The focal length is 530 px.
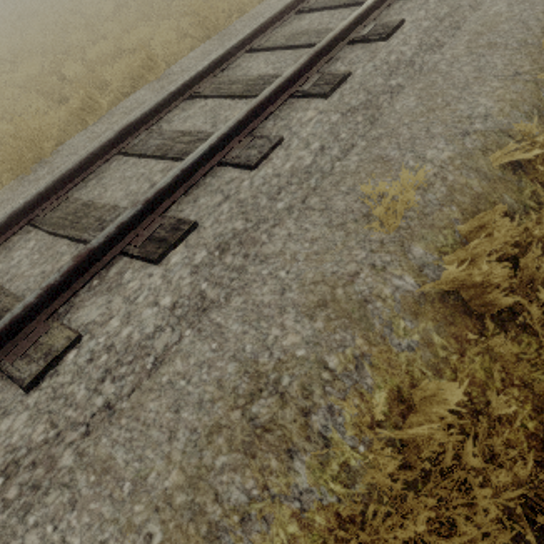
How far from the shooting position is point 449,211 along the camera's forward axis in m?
3.79

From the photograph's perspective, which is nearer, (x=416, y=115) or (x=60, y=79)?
(x=416, y=115)

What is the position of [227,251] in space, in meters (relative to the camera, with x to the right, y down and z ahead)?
(-0.34, -0.17, 3.91)

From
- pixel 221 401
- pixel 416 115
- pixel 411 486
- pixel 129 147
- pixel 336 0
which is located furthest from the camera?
pixel 336 0

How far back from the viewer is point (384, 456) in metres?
2.85

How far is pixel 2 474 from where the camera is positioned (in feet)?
9.72

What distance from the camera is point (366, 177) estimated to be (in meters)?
4.21

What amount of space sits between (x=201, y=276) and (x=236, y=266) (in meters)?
0.26

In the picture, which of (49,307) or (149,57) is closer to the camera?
(49,307)

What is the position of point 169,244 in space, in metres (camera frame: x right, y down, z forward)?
(-0.79, -0.22, 3.97)

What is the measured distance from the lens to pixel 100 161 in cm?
552

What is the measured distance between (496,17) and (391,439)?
4775mm

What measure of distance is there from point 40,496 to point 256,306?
1.64 metres

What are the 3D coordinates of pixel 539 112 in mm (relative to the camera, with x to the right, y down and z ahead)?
(2151, -1316, 4470)

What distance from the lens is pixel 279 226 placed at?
13.3 ft

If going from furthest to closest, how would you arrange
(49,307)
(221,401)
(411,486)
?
1. (49,307)
2. (221,401)
3. (411,486)

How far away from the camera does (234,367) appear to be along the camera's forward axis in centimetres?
319

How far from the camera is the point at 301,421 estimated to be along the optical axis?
2917mm

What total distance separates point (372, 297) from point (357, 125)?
2.03m

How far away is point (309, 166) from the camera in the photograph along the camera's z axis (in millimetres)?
4445

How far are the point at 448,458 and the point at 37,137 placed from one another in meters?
6.26

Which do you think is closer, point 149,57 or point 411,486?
point 411,486

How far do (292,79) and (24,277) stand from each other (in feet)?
10.6
